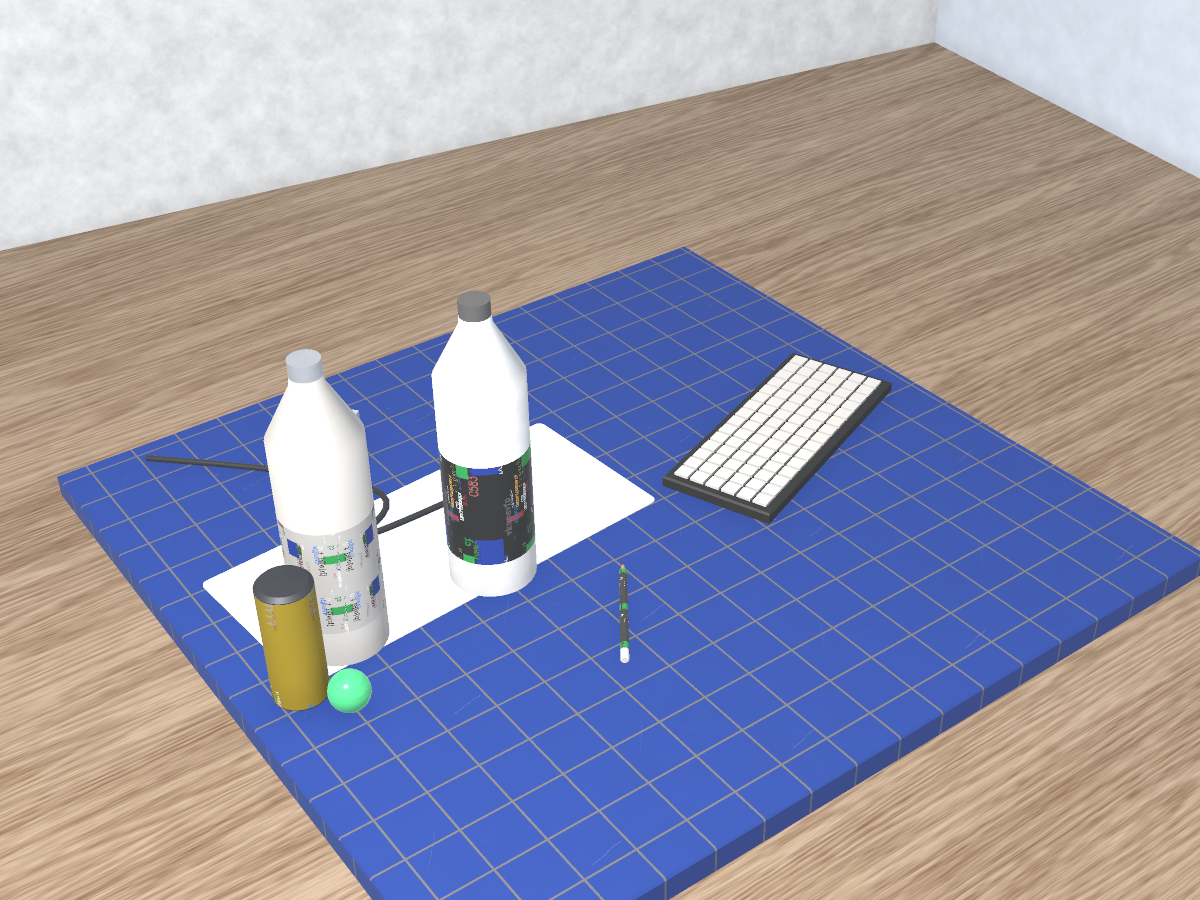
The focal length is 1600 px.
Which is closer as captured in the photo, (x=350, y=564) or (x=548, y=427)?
(x=350, y=564)

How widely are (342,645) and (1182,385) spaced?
2.167m

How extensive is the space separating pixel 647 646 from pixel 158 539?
534 millimetres

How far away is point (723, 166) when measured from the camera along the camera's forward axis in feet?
13.101

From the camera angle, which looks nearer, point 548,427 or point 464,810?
point 464,810

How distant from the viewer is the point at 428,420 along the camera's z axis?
6.039 feet

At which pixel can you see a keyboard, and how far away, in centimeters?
(777, 437), 176.9 centimeters

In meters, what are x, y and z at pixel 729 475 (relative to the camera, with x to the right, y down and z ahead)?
(0.138, 0.027, 1.712)

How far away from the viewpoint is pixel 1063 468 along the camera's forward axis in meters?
2.911

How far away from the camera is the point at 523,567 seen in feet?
5.176

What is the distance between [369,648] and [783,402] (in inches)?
23.11

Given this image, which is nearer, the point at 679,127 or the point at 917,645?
the point at 917,645

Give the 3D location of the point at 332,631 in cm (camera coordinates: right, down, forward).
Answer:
(-24.7, 16.7, 147.6)

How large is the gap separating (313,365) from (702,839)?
51.1 cm

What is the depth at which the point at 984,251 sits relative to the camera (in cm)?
360.0

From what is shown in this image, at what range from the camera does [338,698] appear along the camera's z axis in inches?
56.18

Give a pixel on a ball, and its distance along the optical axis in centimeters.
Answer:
(349, 690), 142.6 centimeters

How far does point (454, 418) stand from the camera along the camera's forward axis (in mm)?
1466

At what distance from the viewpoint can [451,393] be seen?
1.452 meters
